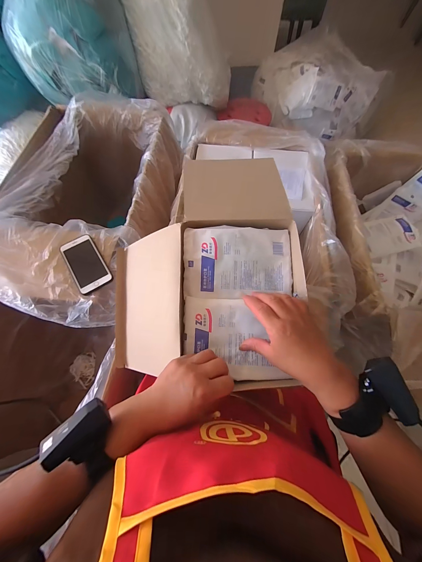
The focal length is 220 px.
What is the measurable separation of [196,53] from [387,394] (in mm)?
1495

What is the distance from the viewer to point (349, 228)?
63.6cm

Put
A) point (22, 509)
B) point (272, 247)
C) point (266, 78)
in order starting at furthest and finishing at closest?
1. point (266, 78)
2. point (272, 247)
3. point (22, 509)

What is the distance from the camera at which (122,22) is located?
0.977m

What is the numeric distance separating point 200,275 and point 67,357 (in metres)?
0.847

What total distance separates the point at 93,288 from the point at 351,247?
0.686 m

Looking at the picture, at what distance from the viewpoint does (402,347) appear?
49.3 centimetres

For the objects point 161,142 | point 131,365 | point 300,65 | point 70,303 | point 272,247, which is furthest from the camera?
point 300,65

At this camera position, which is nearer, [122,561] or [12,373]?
[122,561]

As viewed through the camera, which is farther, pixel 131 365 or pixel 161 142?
pixel 161 142

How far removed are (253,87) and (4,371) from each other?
2111 mm

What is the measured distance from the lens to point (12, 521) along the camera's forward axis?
0.733ft

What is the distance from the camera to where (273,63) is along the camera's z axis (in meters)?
1.447

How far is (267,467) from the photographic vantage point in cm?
18.9

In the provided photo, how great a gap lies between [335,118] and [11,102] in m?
1.792

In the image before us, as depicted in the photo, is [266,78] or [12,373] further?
[266,78]

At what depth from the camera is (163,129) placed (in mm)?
815

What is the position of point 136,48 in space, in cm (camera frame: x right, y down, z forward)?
(-34.9, -109.1, 102.7)

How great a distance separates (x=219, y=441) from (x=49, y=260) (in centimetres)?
55.8

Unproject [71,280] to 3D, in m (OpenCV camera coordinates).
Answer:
(-0.333, -0.002, 0.523)

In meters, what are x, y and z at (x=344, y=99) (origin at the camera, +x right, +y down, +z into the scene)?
(0.806, -1.100, 1.328)

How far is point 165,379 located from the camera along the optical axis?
301mm

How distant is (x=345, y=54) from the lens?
137.7cm
